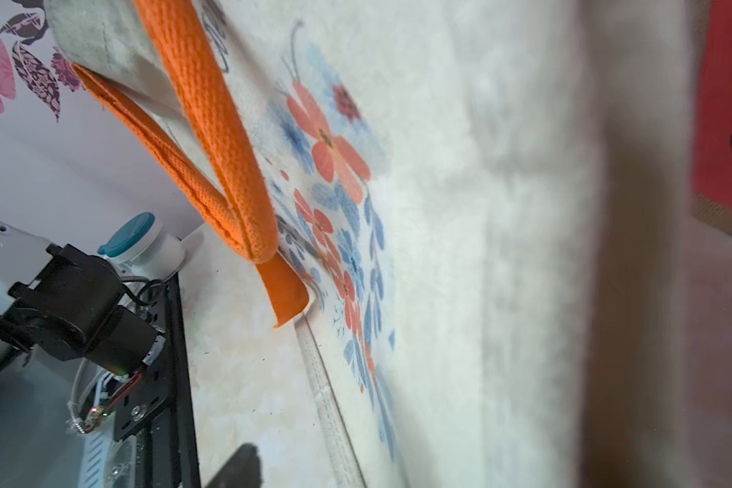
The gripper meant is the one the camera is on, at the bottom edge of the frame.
State the up/down offset of the cloth at pixel (476,170) from the gripper's pointing line in the gripper frame.
A: 3.1 inches up
B: 3.1 inches down
A: 3.1 inches up
Relative to the hand, does the cloth at pixel (476,170) fall on the left or right?
A: right
B: left
A: right
